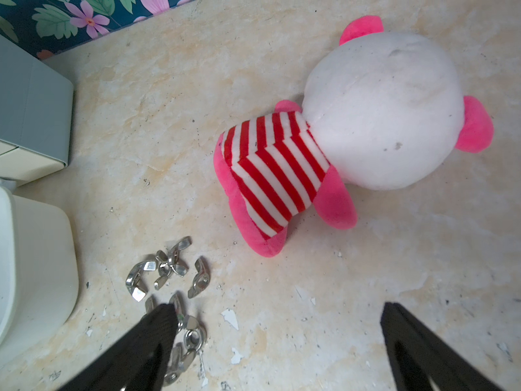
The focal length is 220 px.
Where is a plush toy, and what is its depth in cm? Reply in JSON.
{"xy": [387, 116], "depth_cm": 13.4}
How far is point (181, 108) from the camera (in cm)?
27.8
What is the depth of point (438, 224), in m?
0.180
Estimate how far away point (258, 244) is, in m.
0.171
